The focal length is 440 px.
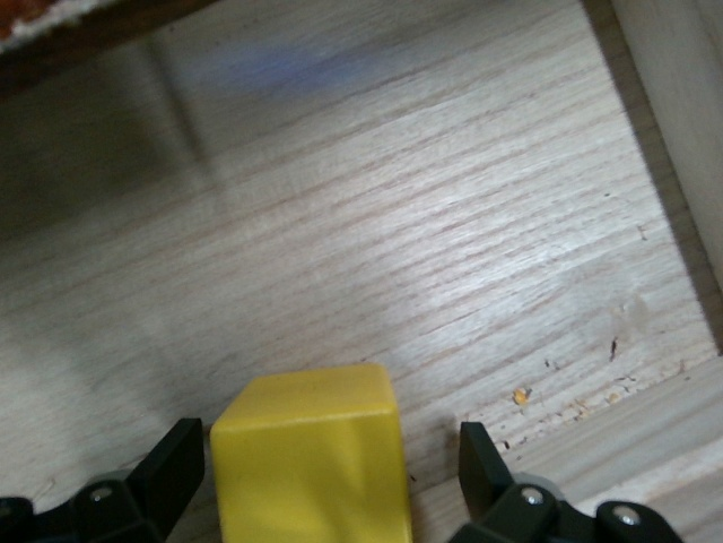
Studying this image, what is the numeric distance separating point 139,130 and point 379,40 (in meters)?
0.090

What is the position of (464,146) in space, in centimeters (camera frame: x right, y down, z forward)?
(3.6, -4.6, 15.7)

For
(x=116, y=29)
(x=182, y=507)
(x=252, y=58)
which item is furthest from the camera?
(x=252, y=58)

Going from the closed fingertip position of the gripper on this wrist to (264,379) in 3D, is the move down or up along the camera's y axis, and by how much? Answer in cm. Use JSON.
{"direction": "up", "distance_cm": 2.2}

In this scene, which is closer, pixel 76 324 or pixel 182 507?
pixel 182 507

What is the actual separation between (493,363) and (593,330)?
4.0 cm

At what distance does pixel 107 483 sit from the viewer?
0.359 feet

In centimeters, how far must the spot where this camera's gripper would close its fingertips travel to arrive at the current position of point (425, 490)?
4.0

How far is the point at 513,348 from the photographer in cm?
16.2

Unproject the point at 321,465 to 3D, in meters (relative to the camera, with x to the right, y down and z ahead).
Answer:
(-0.011, 0.048, 0.109)

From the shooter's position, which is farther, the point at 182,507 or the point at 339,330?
the point at 339,330

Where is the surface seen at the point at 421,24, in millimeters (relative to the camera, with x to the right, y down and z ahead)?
(20, -88, 154)

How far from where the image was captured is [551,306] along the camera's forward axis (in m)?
0.161

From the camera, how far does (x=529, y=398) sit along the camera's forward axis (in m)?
0.163

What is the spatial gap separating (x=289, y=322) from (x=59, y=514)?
8.2 centimetres

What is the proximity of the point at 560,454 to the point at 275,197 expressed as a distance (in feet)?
0.443

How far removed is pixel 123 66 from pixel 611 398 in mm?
215

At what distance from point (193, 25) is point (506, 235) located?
134mm

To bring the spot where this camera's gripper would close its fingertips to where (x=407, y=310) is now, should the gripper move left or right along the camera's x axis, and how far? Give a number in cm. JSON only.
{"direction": "right", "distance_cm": 2.6}

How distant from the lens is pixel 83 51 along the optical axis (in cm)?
7.6

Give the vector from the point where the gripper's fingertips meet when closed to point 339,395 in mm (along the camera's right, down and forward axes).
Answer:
(4, -25, -40)

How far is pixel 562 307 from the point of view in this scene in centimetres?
16.2

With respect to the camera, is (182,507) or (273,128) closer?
(182,507)

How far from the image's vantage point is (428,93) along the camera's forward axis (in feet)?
0.511

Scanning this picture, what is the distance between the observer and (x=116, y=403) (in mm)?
157

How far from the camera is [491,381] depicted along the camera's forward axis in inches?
6.38

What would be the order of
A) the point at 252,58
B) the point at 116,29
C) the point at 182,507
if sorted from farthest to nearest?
1. the point at 252,58
2. the point at 182,507
3. the point at 116,29
